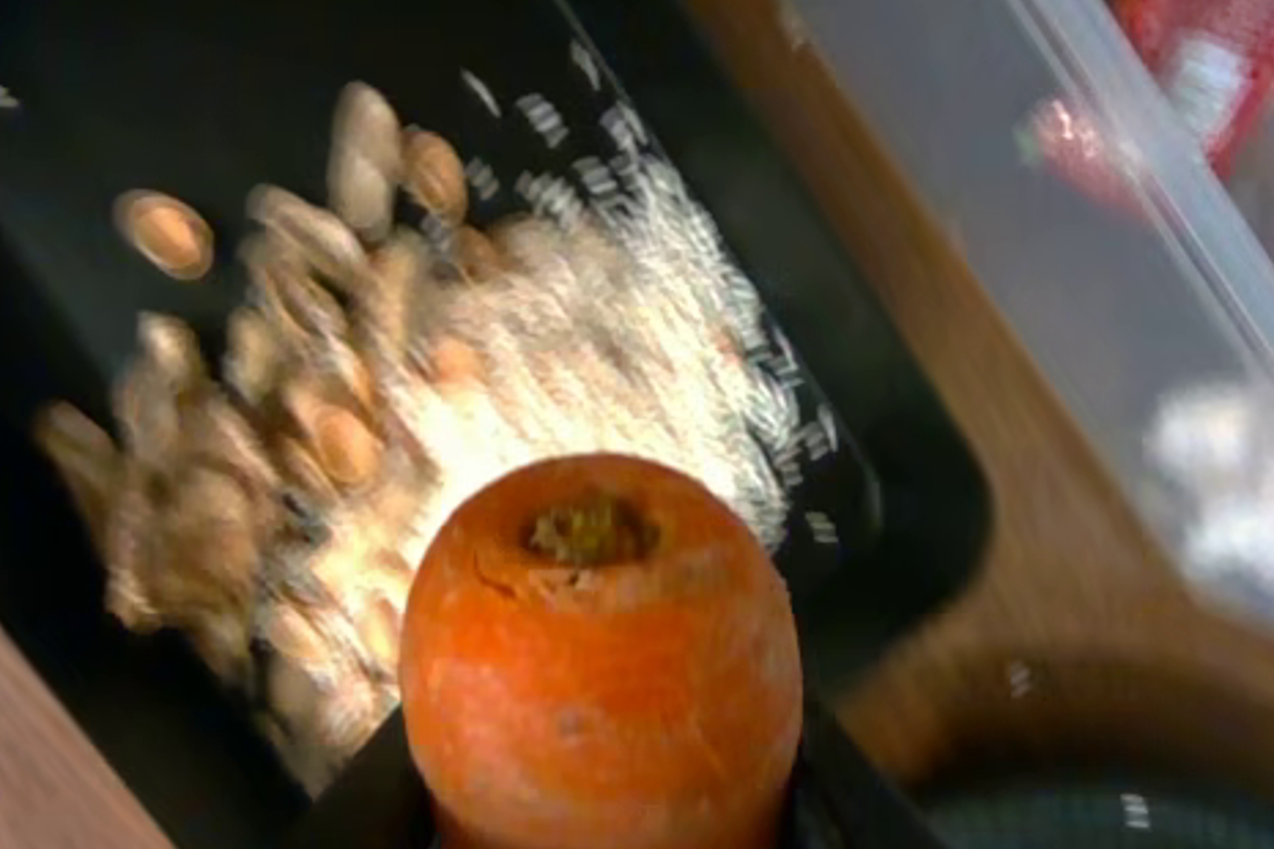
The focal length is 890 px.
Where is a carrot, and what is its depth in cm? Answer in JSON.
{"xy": [595, 666], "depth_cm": 6.5}
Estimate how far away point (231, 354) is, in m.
0.213
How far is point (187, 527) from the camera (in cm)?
21.1
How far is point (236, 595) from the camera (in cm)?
21.3
